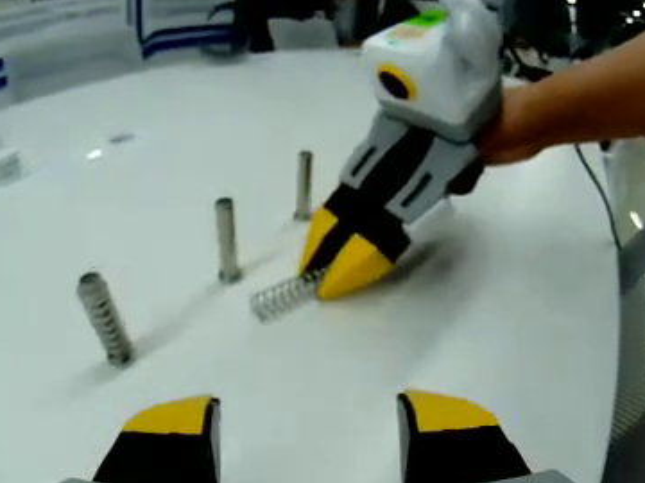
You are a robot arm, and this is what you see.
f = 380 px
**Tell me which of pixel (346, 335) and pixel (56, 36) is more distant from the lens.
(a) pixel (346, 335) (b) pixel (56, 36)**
b

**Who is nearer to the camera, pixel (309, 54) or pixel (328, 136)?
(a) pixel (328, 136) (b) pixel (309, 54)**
a

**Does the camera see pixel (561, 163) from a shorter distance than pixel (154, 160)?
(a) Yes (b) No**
b

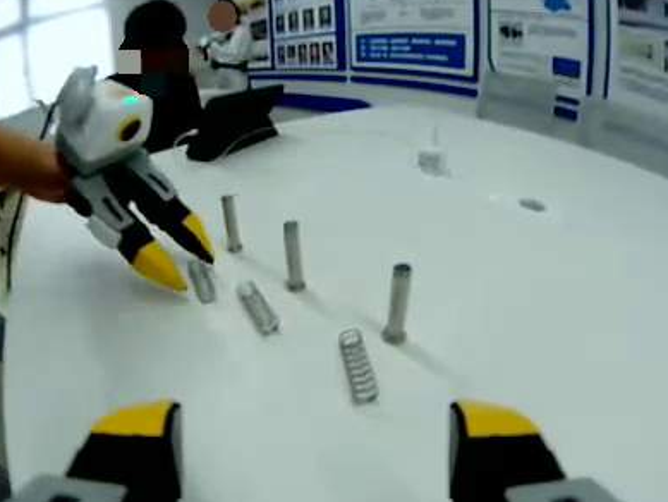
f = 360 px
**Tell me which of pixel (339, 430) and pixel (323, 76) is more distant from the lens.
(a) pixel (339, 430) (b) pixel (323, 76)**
b

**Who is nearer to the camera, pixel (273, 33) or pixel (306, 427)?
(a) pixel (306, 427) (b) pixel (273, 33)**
a

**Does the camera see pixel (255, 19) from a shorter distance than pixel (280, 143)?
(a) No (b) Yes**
a

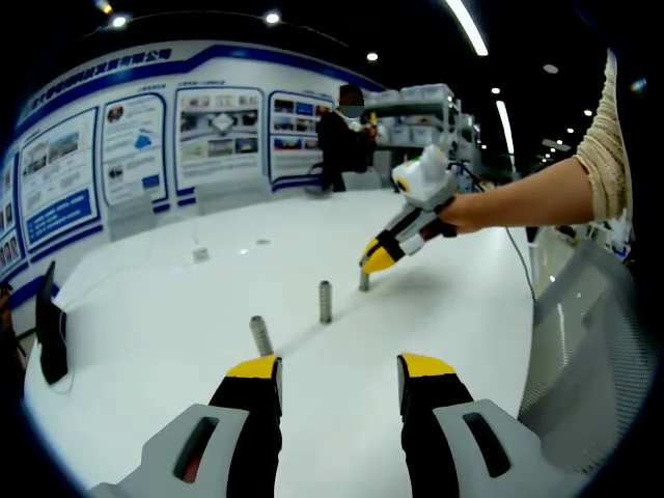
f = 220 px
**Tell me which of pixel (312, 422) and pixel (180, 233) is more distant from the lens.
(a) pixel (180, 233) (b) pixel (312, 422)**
a

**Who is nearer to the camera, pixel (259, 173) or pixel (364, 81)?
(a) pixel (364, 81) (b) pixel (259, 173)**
b

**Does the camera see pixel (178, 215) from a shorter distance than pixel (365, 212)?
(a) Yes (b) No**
b

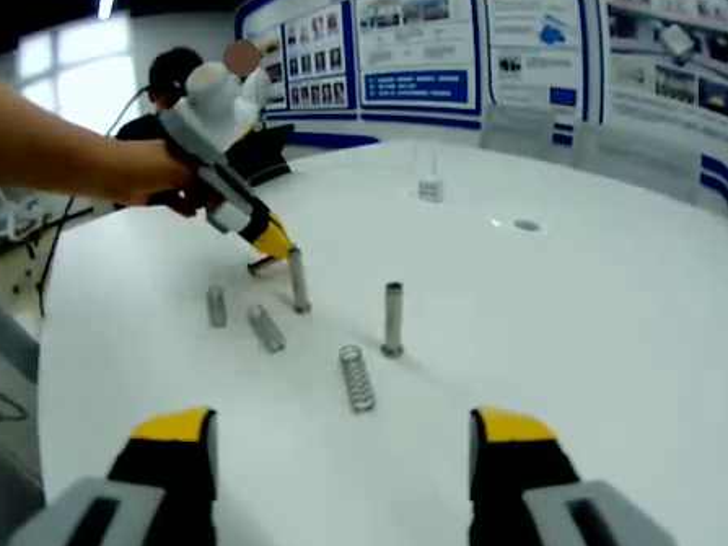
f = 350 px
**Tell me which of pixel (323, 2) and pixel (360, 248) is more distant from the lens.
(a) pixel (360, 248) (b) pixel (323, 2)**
b

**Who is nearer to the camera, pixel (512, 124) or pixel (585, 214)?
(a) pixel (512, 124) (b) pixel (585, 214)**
b

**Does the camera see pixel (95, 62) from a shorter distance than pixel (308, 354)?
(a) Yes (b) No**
b

